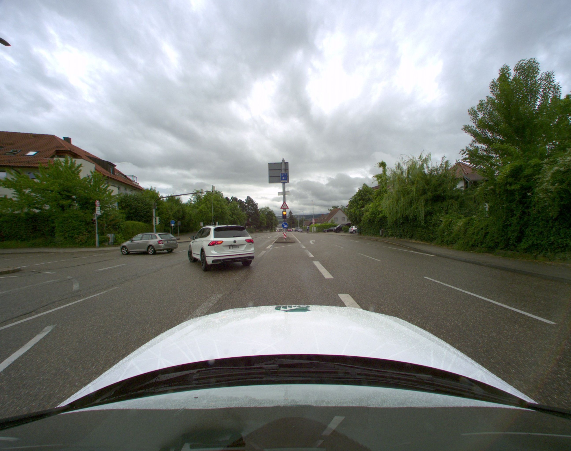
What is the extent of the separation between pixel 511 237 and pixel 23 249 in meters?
32.8

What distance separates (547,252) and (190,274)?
514 inches

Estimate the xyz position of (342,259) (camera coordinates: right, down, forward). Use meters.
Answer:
(2.36, 1.55, 9.41)

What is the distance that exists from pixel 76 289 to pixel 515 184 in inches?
603

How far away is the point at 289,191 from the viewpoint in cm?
2107

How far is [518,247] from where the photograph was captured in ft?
29.1

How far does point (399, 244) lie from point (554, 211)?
9.89 meters

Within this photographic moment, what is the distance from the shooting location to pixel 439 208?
50.9ft

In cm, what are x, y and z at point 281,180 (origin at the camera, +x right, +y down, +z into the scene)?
(-77, -414, 2064)

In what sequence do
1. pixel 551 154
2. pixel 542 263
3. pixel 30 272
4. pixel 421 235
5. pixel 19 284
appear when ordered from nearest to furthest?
pixel 19 284, pixel 542 263, pixel 551 154, pixel 30 272, pixel 421 235

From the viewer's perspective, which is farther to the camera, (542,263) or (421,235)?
(421,235)

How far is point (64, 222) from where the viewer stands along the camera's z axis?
1918cm

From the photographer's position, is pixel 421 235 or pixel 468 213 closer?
pixel 468 213

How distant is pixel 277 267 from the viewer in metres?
7.70

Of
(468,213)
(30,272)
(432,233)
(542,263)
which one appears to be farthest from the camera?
(432,233)

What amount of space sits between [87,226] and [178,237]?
12743 millimetres

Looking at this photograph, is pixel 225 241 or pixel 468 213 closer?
pixel 225 241

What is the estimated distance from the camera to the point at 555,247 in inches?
307

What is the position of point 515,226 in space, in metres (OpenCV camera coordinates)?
(9.23, 0.09, 8.73)

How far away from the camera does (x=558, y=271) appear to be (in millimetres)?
6393

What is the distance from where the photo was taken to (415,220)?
727 inches

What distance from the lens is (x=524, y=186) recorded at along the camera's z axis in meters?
8.26

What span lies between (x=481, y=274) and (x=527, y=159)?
6044mm
